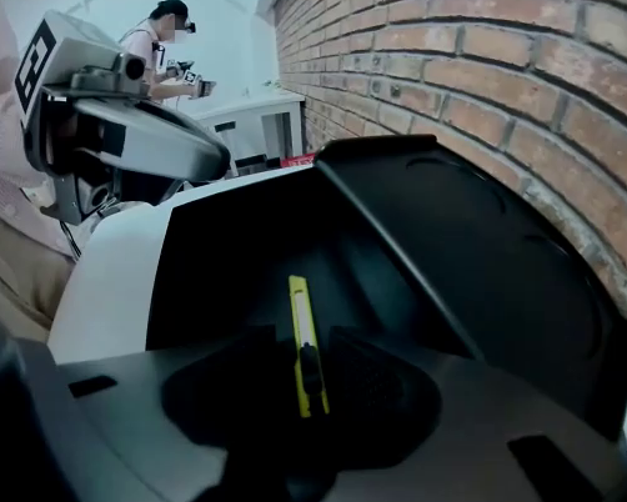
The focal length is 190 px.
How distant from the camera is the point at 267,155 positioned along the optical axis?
171.7cm

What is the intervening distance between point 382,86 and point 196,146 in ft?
1.529

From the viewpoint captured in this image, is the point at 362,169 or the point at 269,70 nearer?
the point at 362,169

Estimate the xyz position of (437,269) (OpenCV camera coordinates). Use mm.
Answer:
(55, 9, 75)

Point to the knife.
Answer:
(300, 332)

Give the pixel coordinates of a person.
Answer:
(140,44)

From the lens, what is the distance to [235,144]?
1511mm

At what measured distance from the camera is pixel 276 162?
1.808m

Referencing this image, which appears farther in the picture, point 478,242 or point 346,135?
point 346,135

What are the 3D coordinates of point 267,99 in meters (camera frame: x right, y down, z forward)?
(-0.228, -0.767, 0.763)

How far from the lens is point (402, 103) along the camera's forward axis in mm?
301

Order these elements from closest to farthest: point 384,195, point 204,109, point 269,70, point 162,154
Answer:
point 162,154
point 384,195
point 204,109
point 269,70

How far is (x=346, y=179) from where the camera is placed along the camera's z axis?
0.118 meters

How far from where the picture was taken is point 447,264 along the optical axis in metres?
0.076

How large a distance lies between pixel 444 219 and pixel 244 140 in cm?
189.6

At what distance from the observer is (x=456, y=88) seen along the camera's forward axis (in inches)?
7.35

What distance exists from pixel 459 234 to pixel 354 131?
0.556m

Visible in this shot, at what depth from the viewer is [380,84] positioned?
332 millimetres

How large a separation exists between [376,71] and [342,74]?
7.32 inches
